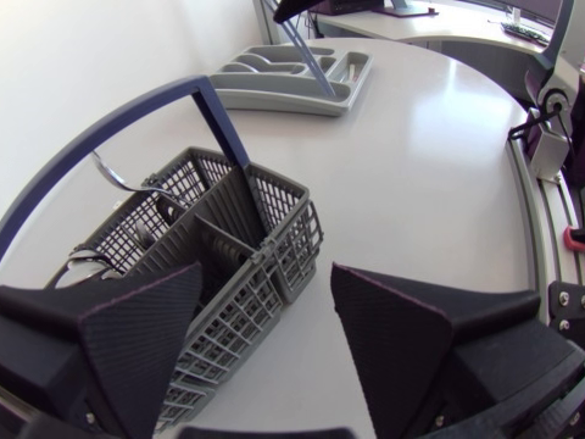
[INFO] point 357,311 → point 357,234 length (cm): 23.1
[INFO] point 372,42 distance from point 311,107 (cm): 50.2
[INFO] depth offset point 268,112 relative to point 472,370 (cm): 47.6
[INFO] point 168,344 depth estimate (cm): 6.9
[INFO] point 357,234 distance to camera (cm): 30.9
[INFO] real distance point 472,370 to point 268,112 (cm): 53.5
